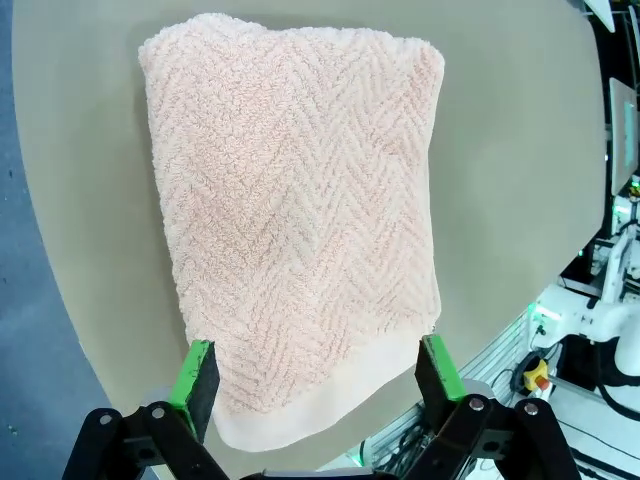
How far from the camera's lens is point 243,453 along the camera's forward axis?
283 mm

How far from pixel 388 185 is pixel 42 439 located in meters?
1.585

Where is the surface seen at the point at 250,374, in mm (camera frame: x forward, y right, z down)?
(195, -39, 73)

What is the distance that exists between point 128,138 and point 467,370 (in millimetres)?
835

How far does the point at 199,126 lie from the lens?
0.164m

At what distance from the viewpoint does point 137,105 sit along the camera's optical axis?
188 millimetres

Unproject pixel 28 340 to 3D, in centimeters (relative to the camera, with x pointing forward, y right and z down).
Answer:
(93.7, -100.7, 32.8)

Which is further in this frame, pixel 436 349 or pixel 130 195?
pixel 130 195

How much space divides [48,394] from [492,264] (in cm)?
145.9

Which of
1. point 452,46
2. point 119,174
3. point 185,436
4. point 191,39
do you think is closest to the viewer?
point 185,436

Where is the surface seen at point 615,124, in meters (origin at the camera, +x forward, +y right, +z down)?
(1.260, 1.430, -0.586)

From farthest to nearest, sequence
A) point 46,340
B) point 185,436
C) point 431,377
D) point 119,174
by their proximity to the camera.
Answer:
point 46,340
point 119,174
point 431,377
point 185,436

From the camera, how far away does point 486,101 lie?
15.00 inches

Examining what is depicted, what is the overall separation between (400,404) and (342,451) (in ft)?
0.295

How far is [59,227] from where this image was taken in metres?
0.175

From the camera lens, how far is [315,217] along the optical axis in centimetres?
20.5

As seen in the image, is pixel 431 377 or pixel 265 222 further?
pixel 265 222

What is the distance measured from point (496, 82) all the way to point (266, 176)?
368 millimetres

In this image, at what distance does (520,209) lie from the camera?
473mm

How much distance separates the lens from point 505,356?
88.2 cm

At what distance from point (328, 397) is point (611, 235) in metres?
1.948

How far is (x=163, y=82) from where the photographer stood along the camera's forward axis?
15.1cm

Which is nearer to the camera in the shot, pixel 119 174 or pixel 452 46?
pixel 119 174
